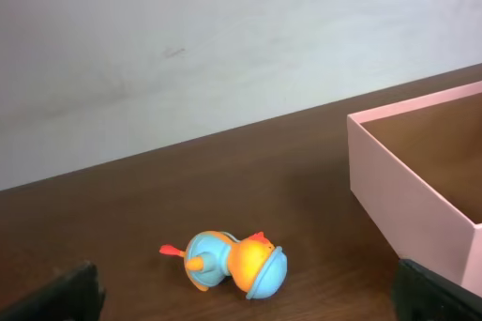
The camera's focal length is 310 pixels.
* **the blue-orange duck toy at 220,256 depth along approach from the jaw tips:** 143 millimeters
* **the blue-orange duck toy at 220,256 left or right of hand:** Left
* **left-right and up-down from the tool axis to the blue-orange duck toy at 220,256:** 26 millimeters to the left / 120 millimeters down
